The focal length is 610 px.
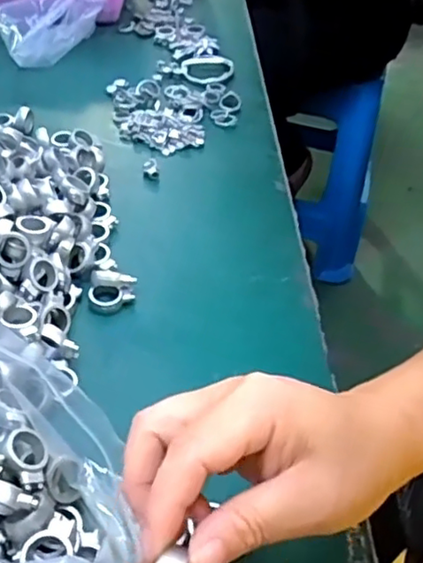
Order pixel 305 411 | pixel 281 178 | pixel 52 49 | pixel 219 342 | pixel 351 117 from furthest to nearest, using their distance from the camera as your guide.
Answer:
pixel 351 117, pixel 52 49, pixel 281 178, pixel 219 342, pixel 305 411

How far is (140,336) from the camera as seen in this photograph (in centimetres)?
44.1

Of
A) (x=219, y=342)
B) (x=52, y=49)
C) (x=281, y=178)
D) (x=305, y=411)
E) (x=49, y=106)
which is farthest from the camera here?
(x=52, y=49)

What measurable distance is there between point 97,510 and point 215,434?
11.2 centimetres

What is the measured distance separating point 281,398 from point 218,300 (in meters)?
0.225

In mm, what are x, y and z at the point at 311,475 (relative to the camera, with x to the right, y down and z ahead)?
(37, 75, 245)

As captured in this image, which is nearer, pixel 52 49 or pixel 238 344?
pixel 238 344

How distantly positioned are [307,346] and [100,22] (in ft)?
1.891

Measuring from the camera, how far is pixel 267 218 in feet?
1.781

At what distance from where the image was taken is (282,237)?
52.6 centimetres

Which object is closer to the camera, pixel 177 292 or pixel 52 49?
pixel 177 292

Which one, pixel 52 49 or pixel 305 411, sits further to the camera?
pixel 52 49

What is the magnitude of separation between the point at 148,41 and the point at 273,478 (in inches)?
26.08

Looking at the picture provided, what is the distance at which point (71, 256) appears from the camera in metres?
0.473

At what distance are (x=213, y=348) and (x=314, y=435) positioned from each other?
0.644ft

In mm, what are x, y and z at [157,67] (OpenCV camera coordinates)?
(-65, -249, 714)

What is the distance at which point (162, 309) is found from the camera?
459 millimetres

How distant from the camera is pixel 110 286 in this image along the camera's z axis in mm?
452

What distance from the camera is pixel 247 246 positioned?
20.38 inches

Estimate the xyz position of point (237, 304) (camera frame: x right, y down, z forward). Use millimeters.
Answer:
(17, 17, 472)

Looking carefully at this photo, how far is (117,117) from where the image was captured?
646mm

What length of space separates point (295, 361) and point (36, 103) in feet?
1.360

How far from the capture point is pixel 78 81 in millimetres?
710
